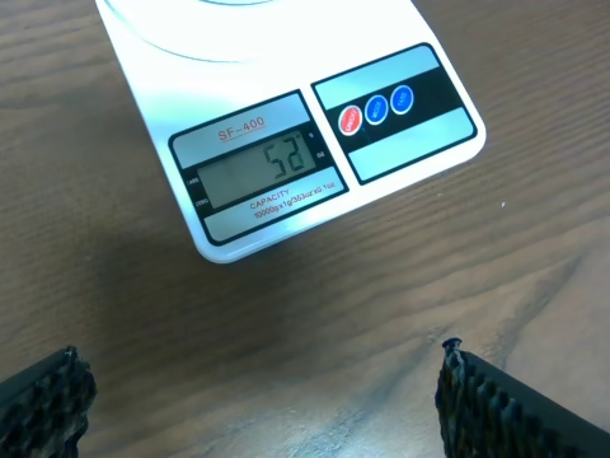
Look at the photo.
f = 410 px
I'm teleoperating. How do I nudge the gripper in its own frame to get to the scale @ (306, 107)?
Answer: The gripper should go 0.020 m right, 0.038 m up and 0.132 m forward.
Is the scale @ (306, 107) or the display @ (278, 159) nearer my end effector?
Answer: Closer one's the display.
